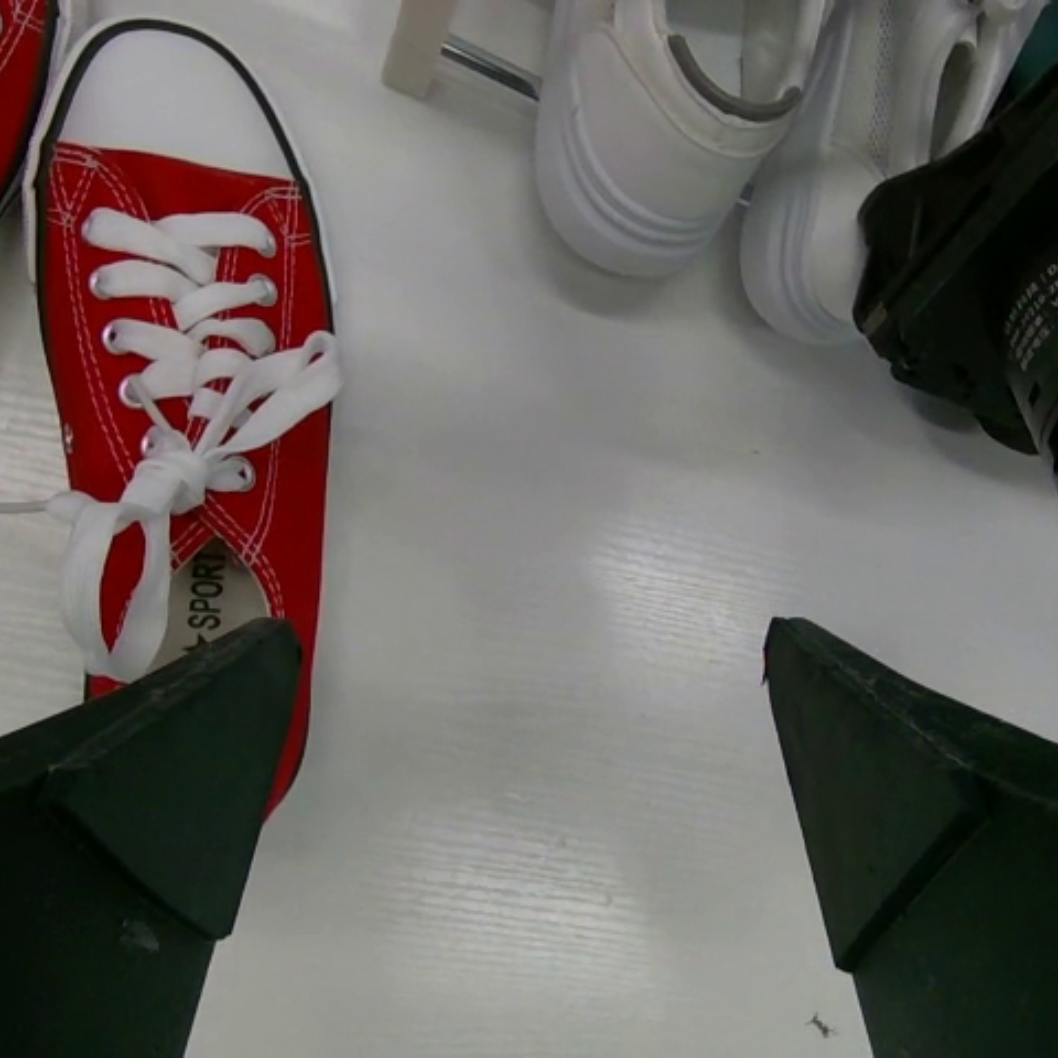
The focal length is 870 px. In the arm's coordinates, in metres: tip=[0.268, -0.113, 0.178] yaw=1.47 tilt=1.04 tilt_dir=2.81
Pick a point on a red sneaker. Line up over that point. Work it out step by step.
Red sneaker: at (168, 199)
Where the gripper would land: (377, 638)
Offset right in the picture: about -0.071 m
Offset up in the picture: about 0.124 m
Picture right, in the arm's axes = (cos(yaw), sin(yaw)) = (cos(1.47), sin(1.47)) = (0.101, 0.995)
Picture up, in the arm's axes = (-sin(yaw), cos(yaw)) = (-0.995, 0.101)
Move = offset right * picture right + offset up * picture up = -0.071 * (0.101, 0.995) + 0.124 * (-0.995, 0.101) = (-0.131, -0.058) m
New position = tip + move = (0.268, -0.113) + (-0.131, -0.058) = (0.137, -0.171) m
Distance to move = sqrt((-0.131)^2 + (-0.058)^2) = 0.143 m
Lined up already (within 0.02 m)? 0.143 >= 0.02, so no
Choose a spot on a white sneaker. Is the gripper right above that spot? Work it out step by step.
White sneaker: at (668, 93)
Where the gripper would land: (377, 638)
Offset right in the picture: about 0.060 m
Offset up in the picture: about 0.151 m
Picture right, in the arm's axes = (cos(yaw), sin(yaw)) = (cos(1.47), sin(1.47)) = (0.101, 0.995)
Picture up, in the arm's axes = (-sin(yaw), cos(yaw)) = (-0.995, 0.101)
Move = offset right * picture right + offset up * picture up = 0.060 * (0.101, 0.995) + 0.151 * (-0.995, 0.101) = (-0.144, 0.075) m
New position = tip + move = (0.268, -0.113) + (-0.144, 0.075) = (0.124, -0.038) m
Distance to move = sqrt((-0.144)^2 + 0.075^2) = 0.162 m
Lined up (within 0.02 m)? 0.162 >= 0.02, so no
